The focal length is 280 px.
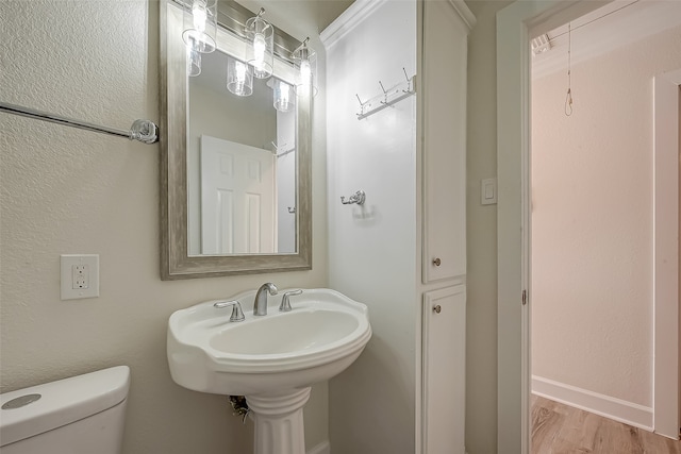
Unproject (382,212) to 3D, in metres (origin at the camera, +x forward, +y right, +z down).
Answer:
(1.14, 0.17, -0.06)

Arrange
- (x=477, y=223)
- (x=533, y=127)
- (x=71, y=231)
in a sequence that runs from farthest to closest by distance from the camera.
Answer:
(x=533, y=127) → (x=477, y=223) → (x=71, y=231)

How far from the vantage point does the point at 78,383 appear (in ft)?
2.27

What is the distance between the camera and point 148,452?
0.87 meters

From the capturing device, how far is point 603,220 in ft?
5.80

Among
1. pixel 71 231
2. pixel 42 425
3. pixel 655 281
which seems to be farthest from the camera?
pixel 655 281

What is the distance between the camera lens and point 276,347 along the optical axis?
102cm

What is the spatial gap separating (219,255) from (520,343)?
1.24 metres

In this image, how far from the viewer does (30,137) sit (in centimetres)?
70

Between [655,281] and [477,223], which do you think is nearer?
[477,223]

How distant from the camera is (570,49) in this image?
187 cm

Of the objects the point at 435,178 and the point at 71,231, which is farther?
the point at 435,178

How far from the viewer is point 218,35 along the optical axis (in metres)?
1.06

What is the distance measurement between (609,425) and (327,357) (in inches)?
80.2

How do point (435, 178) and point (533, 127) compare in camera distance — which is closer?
point (435, 178)

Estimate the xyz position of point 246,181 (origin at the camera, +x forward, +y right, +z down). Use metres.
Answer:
(1.15, -0.39, -0.19)

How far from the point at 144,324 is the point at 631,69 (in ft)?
9.15

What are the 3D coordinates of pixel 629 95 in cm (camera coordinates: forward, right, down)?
(169, 174, -80)

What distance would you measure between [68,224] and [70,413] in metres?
0.46

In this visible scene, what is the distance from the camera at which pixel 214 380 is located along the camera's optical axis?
2.24 feet

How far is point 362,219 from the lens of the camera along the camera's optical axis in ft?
4.00

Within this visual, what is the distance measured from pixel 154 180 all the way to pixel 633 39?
2.65m

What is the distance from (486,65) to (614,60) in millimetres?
1198
